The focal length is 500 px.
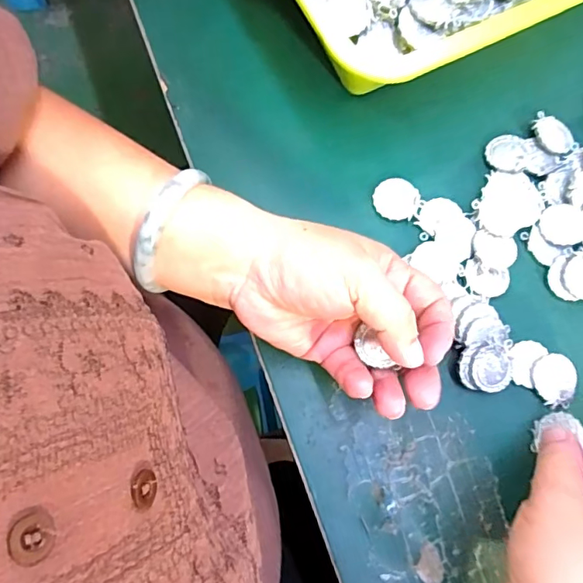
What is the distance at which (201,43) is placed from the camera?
1.142ft

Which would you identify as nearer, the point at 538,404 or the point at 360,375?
the point at 360,375

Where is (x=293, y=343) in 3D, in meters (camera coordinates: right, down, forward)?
(0.001, 0.027, 0.260)

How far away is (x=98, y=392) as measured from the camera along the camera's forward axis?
0.168m

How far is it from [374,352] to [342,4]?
0.201 m

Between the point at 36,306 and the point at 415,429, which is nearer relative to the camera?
the point at 36,306

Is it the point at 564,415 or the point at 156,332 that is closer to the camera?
the point at 156,332

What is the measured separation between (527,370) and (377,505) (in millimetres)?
118

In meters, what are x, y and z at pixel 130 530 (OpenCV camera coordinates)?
(-0.052, 0.077, 0.162)

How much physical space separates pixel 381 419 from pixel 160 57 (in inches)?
10.87

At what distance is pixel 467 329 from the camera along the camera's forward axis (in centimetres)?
29.2

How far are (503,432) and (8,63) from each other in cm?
31.9

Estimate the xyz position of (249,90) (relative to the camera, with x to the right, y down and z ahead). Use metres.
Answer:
(-0.028, -0.136, 0.340)

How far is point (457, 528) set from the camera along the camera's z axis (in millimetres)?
279

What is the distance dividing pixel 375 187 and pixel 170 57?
0.166 metres

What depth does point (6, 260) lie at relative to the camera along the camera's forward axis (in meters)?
0.165

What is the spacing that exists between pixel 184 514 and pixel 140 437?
3.5cm

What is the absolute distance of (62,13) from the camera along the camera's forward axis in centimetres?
122.1

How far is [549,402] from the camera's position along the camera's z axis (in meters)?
0.292

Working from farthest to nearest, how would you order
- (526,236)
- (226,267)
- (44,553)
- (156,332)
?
(526,236)
(226,267)
(156,332)
(44,553)

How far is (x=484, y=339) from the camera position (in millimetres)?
288

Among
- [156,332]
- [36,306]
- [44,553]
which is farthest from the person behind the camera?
[156,332]

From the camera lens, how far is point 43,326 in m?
0.162
